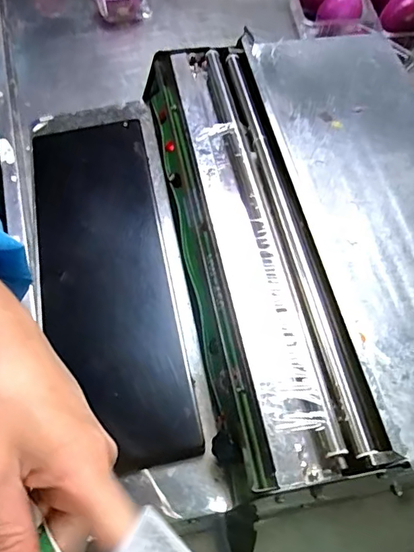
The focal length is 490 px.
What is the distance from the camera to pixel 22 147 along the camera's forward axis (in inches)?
28.21

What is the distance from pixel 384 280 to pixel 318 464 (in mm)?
167

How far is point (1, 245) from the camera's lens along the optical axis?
0.310 meters

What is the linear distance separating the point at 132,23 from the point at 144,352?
27.85 inches

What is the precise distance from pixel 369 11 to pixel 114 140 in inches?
21.95

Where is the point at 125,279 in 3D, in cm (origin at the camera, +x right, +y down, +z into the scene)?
(-7.8, 0.5, 47.1)

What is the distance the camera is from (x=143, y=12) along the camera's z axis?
0.920 meters

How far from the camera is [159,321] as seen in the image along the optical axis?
44.8 cm

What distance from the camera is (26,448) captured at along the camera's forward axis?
0.204 metres

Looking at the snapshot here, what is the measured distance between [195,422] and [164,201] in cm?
24.1

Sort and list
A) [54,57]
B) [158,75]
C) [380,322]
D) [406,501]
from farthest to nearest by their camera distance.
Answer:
[54,57] → [158,75] → [406,501] → [380,322]

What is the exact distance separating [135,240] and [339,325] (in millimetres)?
219

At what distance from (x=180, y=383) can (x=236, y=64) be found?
0.363 meters

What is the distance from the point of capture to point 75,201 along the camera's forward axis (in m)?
0.523

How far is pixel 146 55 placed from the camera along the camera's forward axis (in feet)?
2.803

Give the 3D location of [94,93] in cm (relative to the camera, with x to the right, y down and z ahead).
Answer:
(-18.2, -29.2, 82.7)

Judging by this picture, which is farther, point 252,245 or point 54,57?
point 54,57

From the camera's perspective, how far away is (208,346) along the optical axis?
0.438m

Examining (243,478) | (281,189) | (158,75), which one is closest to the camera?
(243,478)

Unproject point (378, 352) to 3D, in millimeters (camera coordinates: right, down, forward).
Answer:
(135, 61, 385)

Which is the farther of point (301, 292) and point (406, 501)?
point (406, 501)

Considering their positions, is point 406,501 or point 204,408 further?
point 406,501

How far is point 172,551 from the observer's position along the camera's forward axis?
0.177 m
